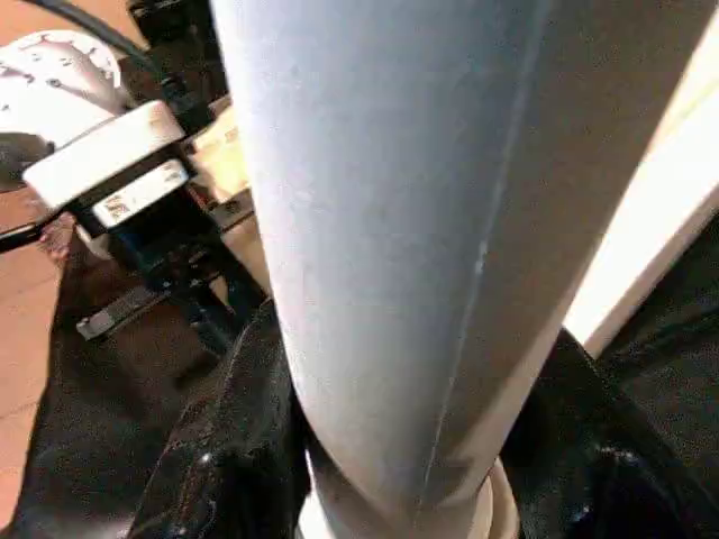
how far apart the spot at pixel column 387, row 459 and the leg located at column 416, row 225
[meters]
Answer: Around 0.042 m.
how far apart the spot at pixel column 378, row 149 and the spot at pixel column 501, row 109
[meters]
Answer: Around 0.011 m.
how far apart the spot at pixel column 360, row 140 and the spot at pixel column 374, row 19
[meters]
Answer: Around 0.010 m.
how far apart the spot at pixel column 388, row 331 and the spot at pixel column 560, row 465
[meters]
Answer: Around 0.039 m.
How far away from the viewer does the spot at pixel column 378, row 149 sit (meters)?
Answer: 0.040 m.
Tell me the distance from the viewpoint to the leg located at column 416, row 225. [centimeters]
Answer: Its depth is about 4.4 cm.
